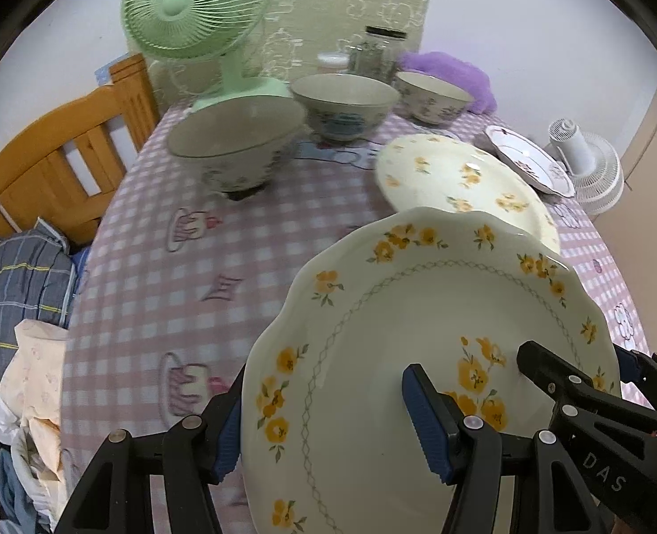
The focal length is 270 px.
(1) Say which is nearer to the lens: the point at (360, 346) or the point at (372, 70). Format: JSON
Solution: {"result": "point at (360, 346)"}
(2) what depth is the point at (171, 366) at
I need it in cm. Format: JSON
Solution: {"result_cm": 15.5}
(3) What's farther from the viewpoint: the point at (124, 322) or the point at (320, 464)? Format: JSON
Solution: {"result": "point at (124, 322)"}
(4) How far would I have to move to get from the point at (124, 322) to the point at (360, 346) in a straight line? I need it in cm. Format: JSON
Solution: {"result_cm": 18.3}
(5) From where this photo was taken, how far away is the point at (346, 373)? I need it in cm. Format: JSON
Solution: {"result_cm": 11.1}
